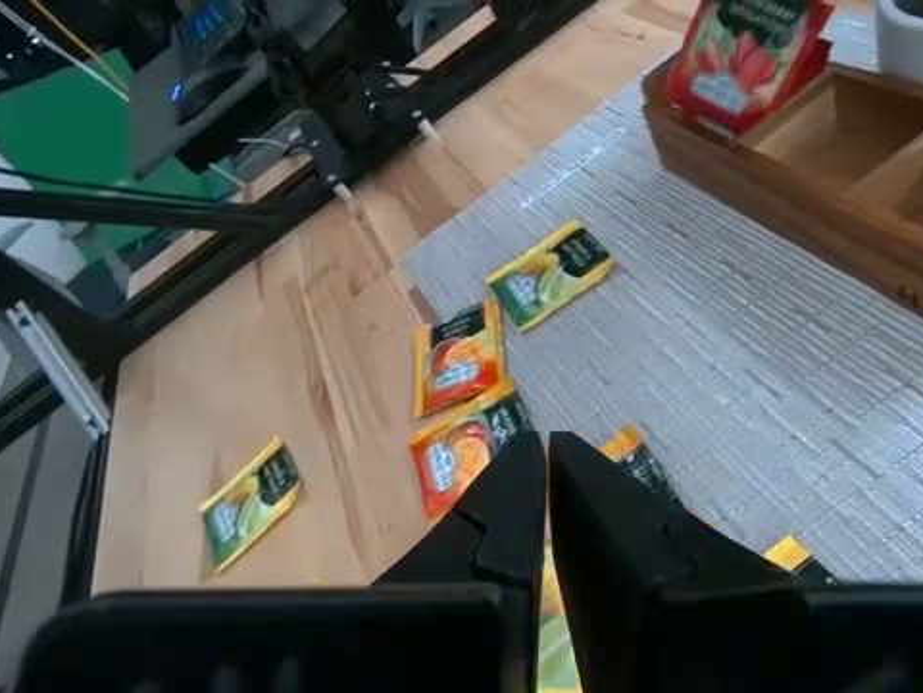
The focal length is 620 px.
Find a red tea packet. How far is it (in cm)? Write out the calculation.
Location: (743, 54)
Edge pixels: (672, 66), (822, 66)
Span in the image = 822 - 672 = 150 px
Actual span ≈ 8.2 cm
Depth = focal length × actual span / span in the image = 620 × 8.2 / 150 = 33.9 cm
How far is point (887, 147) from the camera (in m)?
0.329
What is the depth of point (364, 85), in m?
0.632
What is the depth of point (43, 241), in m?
2.403
